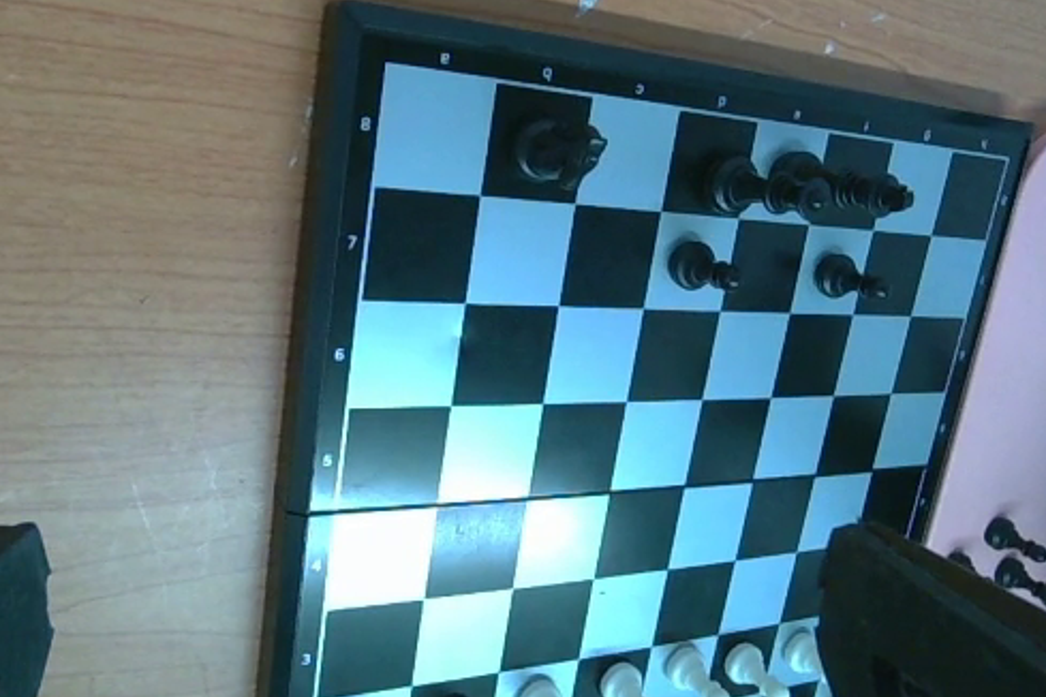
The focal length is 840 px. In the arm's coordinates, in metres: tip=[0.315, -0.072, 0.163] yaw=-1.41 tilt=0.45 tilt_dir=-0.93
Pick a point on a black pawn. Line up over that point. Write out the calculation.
Black pawn: pixel (696, 266)
Where the gripper would land: (219, 284)
Gap right in the picture ≈ 0.145 m
Gap up in the picture ≈ -0.003 m
Picture right, in the arm's axes = (cos(yaw), sin(yaw)) = (cos(-1.41), sin(-1.41)) = (0.160, -0.987)
Picture up, in the arm's axes = (-sin(yaw), cos(yaw)) = (0.987, 0.160)
Move = gap right * picture right + gap up * picture up = 0.145 * (0.160, -0.987) + (-0.003) * (0.987, 0.160) = (0.020, -0.144) m
New position = tip + move = (0.315, -0.072) + (0.020, -0.144) = (0.335, -0.216) m
Length of the move = sqrt(0.020^2 + (-0.144)^2) = 0.145 m
Lined up before moving (within 0.02 m)? 0.145 >= 0.02, so no
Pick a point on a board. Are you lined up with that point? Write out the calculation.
Board: pixel (561, 465)
Where the gripper would land: (219, 284)
Gap right in the picture ≈ 0.102 m
Gap up in the picture ≈ -0.066 m
Picture right, in the arm's axes = (cos(yaw), sin(yaw)) = (cos(-1.41), sin(-1.41)) = (0.160, -0.987)
Picture up, in the arm's axes = (-sin(yaw), cos(yaw)) = (0.987, 0.160)
Move = gap right * picture right + gap up * picture up = 0.102 * (0.160, -0.987) + (-0.066) * (0.987, 0.160) = (-0.049, -0.111) m
New position = tip + move = (0.315, -0.072) + (-0.049, -0.111) = (0.266, -0.183) m
Length of the move = sqrt((-0.049)^2 + (-0.111)^2) = 0.121 m
Lined up (within 0.02 m)? 0.121 >= 0.02, so no
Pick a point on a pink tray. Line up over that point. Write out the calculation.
Pink tray: pixel (1038, 432)
Where the gripper would land: (219, 284)
Gap right in the picture ≈ 0.372 m
Gap up in the picture ≈ -0.108 m
Picture right, in the arm's axes = (cos(yaw), sin(yaw)) = (cos(-1.41), sin(-1.41)) = (0.160, -0.987)
Picture up, in the arm's axes = (-sin(yaw), cos(yaw)) = (0.987, 0.160)
Move = gap right * picture right + gap up * picture up = 0.372 * (0.160, -0.987) + (-0.108) * (0.987, 0.160) = (-0.047, -0.384) m
New position = tip + move = (0.315, -0.072) + (-0.047, -0.384) = (0.268, -0.456) m
Length of the move = sqrt((-0.047)^2 + (-0.384)^2) = 0.387 m
Lined up before moving (within 0.02 m)? 0.387 >= 0.02, so no
